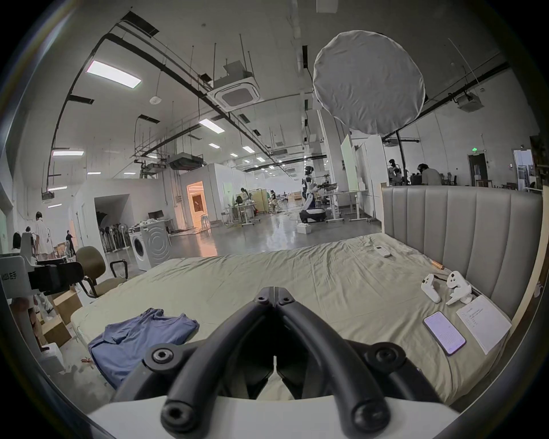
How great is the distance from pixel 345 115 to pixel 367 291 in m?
1.253

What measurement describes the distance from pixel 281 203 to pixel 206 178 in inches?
149.29

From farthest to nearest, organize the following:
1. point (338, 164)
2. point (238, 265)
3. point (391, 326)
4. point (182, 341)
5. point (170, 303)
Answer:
point (338, 164) > point (238, 265) > point (170, 303) > point (182, 341) > point (391, 326)

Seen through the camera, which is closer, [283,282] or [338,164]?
[283,282]

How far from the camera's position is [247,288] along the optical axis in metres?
0.729

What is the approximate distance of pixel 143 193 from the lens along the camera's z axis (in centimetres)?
585.2

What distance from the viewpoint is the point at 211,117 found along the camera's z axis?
14.535ft

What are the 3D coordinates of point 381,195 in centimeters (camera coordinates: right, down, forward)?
(80.2, -18.0, 103.7)

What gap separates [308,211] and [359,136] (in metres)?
4.266

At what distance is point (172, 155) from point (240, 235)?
5850 millimetres

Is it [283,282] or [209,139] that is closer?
[283,282]

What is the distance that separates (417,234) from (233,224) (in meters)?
6.311

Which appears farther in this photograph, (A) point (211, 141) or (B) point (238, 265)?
(A) point (211, 141)

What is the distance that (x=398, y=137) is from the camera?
1.082 m

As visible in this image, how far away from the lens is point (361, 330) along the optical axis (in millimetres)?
356

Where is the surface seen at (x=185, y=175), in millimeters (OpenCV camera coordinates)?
(-4497, -2250, 7210)

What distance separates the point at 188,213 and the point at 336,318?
8.205 metres

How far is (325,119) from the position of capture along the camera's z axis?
17.630ft

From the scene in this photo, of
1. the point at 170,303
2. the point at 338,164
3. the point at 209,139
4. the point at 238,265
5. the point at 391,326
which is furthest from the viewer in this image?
the point at 209,139

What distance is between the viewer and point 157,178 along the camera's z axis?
22.090 ft

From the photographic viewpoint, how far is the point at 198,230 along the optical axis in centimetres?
635.0

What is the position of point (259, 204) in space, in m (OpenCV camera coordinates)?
(-0.705, -0.710, 7.573)

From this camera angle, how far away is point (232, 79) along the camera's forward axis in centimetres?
238.8
